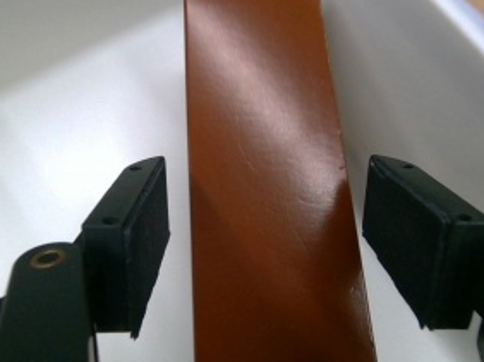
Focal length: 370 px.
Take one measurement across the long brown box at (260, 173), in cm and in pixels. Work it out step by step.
Physical span ≈ 3.9 cm
Opposite edges: (191, 176), (345, 171)
Apparent span = √((345 - 191)² + (176 - 171)²) = 154 px
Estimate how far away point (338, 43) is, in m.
0.15
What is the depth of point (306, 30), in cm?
11.0
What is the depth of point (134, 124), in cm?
17.7
